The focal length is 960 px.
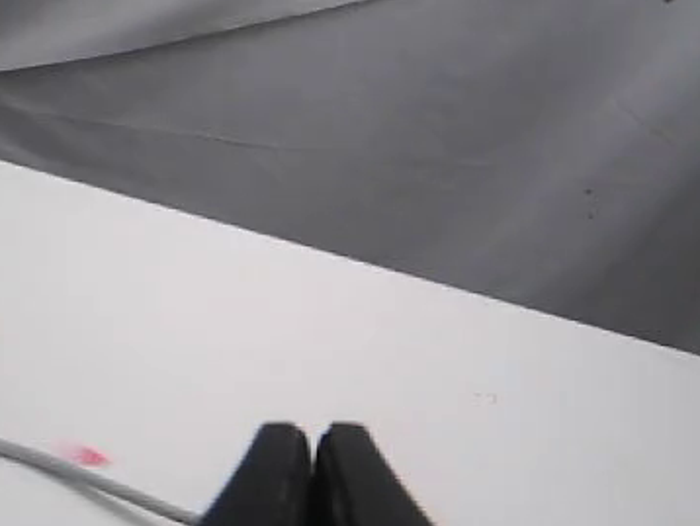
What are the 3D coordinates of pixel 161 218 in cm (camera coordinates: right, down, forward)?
(-15.0, -3.6, 75.7)

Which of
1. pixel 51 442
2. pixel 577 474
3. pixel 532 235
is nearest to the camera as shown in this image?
pixel 51 442

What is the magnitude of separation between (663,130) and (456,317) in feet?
2.018

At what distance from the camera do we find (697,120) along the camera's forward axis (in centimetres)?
119.0

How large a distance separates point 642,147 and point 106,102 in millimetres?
698

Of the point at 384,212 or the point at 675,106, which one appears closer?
the point at 675,106

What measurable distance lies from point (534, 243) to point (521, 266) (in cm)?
3.9

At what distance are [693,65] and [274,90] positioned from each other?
19.97 inches

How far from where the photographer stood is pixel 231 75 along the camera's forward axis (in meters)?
1.252

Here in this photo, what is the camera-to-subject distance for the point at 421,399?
0.606 m

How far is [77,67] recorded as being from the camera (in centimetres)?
127.7

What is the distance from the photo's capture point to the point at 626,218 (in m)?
1.259

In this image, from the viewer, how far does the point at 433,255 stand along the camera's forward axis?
132.5 centimetres

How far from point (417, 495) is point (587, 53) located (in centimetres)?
79.5

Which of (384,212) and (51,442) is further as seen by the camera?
(384,212)

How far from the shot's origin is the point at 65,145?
1.335 meters

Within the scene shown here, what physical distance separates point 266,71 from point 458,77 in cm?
24.4

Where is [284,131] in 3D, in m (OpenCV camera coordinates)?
(-0.087, -0.174, 1.277)

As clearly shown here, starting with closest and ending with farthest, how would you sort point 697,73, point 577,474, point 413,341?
point 577,474, point 413,341, point 697,73

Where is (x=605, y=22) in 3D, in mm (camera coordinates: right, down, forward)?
(299, -283, 1162)

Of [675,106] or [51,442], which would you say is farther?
[675,106]

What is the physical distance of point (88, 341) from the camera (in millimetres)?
592

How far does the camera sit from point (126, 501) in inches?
18.80
